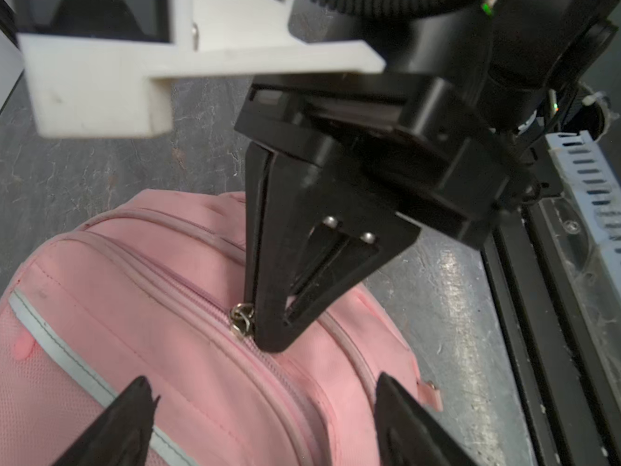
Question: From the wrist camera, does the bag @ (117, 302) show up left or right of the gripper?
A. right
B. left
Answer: B.

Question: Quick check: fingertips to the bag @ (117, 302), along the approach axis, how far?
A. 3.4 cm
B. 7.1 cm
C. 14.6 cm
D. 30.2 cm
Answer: B.

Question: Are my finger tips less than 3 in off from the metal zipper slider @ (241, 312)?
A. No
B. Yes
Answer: B.

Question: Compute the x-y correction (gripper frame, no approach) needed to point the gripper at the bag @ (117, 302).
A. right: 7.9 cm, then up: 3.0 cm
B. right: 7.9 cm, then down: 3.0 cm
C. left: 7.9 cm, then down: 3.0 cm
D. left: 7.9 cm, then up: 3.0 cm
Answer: C.

